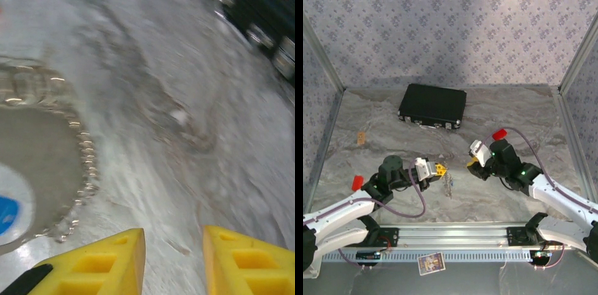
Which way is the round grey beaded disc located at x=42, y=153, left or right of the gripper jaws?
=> left
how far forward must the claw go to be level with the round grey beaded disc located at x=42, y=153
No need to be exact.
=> It's 17 cm.
